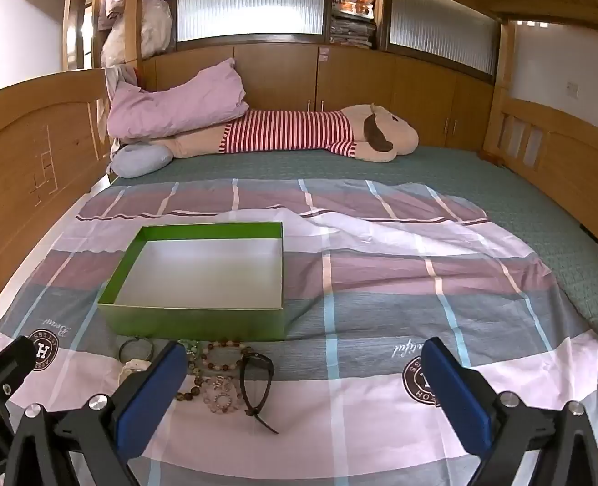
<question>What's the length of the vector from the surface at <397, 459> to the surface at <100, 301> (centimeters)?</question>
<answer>44.5 cm</answer>
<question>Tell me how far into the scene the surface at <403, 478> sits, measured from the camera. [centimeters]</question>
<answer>21.1 cm</answer>
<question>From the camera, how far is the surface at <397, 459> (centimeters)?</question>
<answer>23.2 cm</answer>
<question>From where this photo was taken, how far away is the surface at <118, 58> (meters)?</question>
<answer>0.912 m</answer>
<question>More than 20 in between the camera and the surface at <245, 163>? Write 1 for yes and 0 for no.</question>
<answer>1</answer>
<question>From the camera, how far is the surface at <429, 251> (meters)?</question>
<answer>0.555 m</answer>
